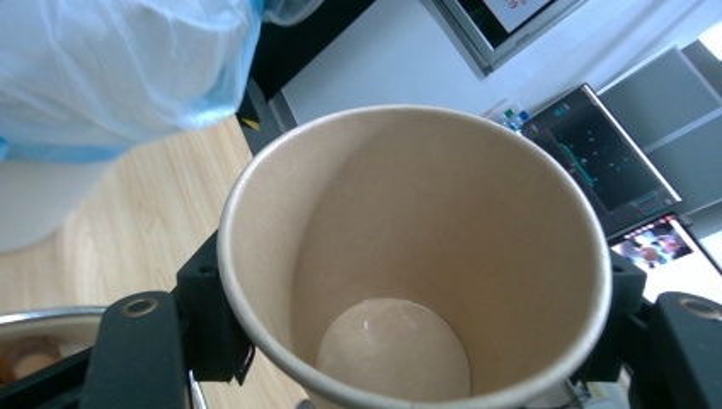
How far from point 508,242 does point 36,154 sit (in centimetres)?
20.1

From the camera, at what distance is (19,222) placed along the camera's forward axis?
0.783 ft

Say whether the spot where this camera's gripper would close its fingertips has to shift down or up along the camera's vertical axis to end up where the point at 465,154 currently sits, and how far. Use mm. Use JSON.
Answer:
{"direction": "up", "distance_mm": 20}

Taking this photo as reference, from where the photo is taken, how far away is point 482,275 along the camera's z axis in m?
0.110

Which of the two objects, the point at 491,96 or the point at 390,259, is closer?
the point at 390,259

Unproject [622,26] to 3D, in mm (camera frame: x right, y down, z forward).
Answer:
(917, -621, 1282)

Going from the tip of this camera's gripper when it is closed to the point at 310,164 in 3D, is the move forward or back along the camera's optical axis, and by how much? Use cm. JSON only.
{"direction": "back", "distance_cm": 1.8}

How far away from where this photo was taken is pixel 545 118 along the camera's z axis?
1694 millimetres

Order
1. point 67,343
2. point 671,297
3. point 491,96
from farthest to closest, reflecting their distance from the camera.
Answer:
point 491,96, point 67,343, point 671,297

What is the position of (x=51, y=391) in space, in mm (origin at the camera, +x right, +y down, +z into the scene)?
(-51, 31, 60)

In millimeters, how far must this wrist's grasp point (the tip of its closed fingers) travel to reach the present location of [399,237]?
19

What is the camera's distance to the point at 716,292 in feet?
4.376

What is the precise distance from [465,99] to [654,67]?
1035mm

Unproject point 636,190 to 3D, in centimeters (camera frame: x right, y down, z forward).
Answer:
(114.6, -5.9, 152.4)

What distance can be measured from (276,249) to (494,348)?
65 millimetres

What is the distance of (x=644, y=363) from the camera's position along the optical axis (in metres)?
0.065

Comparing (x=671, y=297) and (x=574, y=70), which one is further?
(x=574, y=70)

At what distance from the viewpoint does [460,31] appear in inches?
56.51

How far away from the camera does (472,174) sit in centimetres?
9.9

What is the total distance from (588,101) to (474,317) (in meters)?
1.847

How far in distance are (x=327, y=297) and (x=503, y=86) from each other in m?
1.428

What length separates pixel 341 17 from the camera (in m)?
1.418

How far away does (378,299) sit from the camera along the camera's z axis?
15.5cm

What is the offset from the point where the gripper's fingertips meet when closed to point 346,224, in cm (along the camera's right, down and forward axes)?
(-1.3, 0.0, 0.7)

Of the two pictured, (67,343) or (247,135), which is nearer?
(67,343)

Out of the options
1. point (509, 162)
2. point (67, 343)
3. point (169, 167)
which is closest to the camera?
point (509, 162)

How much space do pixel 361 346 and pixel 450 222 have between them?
57 millimetres
